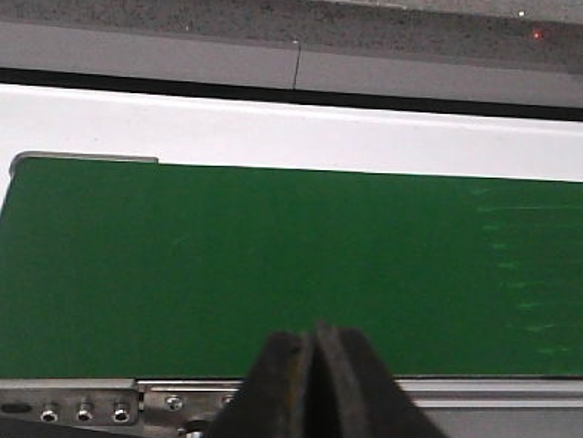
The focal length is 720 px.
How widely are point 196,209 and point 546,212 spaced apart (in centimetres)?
20.5

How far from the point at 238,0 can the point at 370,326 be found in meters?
0.30

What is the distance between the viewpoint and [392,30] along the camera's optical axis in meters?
0.57

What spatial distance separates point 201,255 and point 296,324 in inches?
2.51

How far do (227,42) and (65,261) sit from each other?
0.28 meters

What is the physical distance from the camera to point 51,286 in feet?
1.13

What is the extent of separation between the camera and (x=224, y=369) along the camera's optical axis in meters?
0.32

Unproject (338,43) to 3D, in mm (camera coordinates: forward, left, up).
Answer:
(579, -37, 140)

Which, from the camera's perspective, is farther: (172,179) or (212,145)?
(212,145)

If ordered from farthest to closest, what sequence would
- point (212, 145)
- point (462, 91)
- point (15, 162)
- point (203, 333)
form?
point (462, 91), point (212, 145), point (15, 162), point (203, 333)

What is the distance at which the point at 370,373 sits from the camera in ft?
0.33

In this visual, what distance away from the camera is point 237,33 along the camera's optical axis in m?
0.57

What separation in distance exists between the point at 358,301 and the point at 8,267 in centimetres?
16.9

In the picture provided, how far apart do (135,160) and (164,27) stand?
183mm

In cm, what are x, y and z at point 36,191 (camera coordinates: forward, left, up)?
(39.1, 13.6, 1.5)

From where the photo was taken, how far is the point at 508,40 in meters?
0.58

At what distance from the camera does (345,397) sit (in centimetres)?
9.6

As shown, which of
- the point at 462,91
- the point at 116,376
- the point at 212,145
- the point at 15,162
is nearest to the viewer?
the point at 116,376

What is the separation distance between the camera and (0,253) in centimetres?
35.6

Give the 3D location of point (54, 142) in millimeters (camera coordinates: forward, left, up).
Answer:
(535, 173, 56)

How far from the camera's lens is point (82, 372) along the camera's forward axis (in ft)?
1.01

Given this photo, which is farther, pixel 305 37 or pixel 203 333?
pixel 305 37

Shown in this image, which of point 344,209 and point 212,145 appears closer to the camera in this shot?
point 344,209
